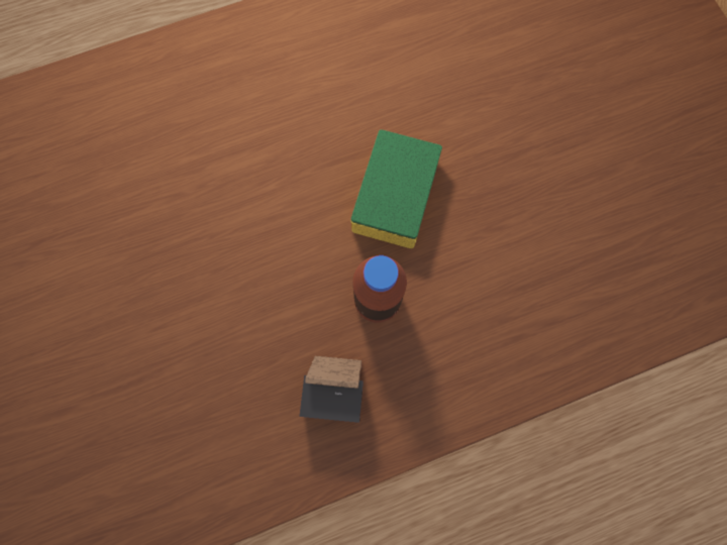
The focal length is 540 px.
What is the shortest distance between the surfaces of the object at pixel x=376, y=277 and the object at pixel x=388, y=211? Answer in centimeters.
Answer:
roughly 4 centimeters
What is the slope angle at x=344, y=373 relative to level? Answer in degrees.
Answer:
roughly 68 deg
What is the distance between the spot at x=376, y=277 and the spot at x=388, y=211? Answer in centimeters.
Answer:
roughly 12 centimeters
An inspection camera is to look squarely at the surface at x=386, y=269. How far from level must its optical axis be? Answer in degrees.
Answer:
roughly 90 deg
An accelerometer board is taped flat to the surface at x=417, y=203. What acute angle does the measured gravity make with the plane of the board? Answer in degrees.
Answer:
roughly 90 deg
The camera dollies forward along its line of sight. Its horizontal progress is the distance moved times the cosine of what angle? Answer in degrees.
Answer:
roughly 76 deg
